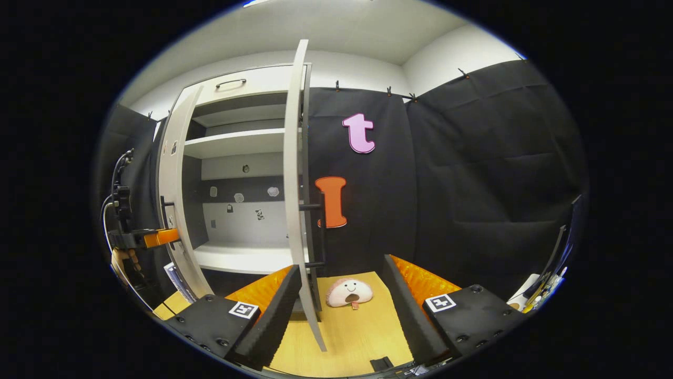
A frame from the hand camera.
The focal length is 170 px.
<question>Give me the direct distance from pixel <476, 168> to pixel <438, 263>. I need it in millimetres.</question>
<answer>~304 millimetres.</answer>
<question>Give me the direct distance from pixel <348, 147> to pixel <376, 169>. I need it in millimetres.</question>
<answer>~98 millimetres.</answer>
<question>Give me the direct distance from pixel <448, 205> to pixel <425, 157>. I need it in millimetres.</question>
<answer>~168 millimetres.</answer>
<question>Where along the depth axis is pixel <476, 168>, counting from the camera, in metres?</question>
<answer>~0.293 metres.</answer>
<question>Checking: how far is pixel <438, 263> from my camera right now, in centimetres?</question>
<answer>~37.3 centimetres.</answer>
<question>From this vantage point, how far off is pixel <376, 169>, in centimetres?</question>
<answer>~43.0 centimetres.</answer>
